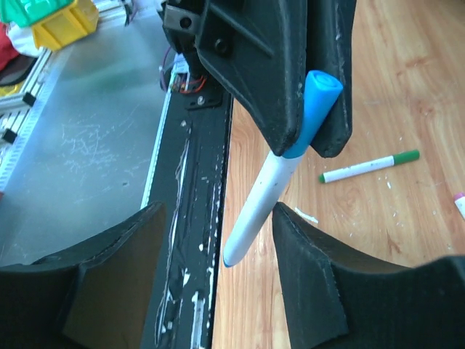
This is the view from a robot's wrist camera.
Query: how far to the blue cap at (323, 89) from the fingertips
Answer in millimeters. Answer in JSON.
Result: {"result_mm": 84}
